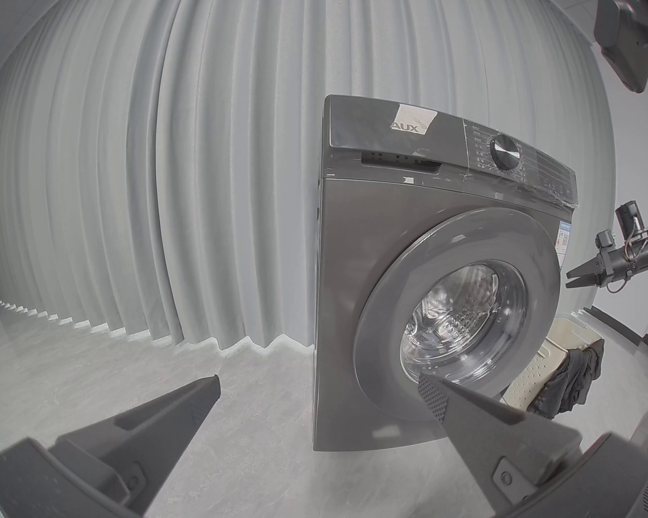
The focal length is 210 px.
**The pleated white curtain located at (167, 164) is how far from the camera?**
0.675 m.

**I want to know how far the spot at pixel (151, 226) is from the camera.**
0.710 m.

**Please report the distance between the lens and the spot at pixel (311, 421).**
0.591 m.

**What is the depth value of the spot at pixel (210, 155)?**
0.714 m.

